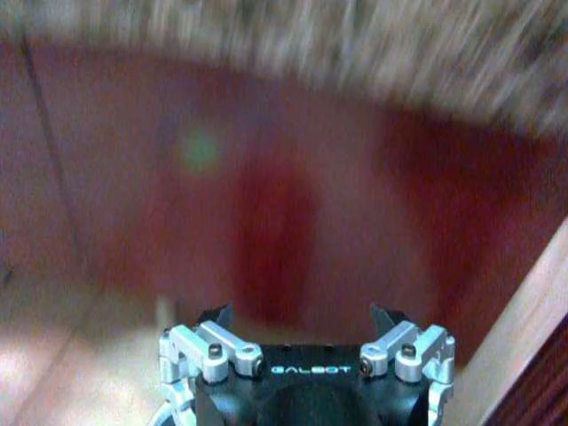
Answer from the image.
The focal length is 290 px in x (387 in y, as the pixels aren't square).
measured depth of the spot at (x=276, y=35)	12 inches
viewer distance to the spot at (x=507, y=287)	19 inches
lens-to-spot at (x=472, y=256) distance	18 inches
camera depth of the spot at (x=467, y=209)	17 inches
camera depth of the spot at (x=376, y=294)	17 inches
